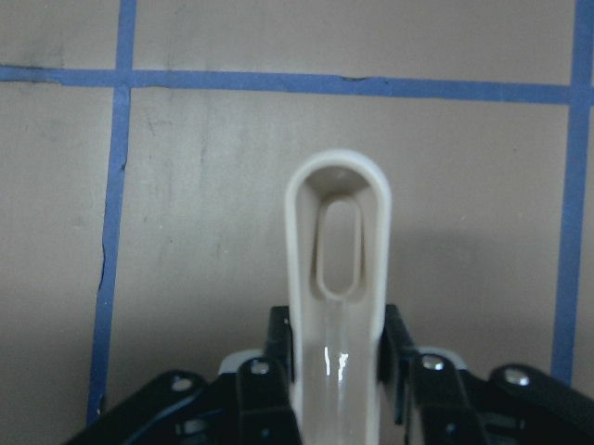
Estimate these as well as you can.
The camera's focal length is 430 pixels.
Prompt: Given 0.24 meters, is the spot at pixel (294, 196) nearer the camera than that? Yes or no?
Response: yes

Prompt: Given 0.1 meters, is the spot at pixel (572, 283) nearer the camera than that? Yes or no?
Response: no

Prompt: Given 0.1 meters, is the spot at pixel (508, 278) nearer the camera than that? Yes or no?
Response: no

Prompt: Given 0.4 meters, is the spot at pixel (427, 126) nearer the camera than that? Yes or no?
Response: yes

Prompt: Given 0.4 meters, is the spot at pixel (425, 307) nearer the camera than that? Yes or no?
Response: yes

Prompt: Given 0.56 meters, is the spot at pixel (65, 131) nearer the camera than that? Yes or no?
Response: yes

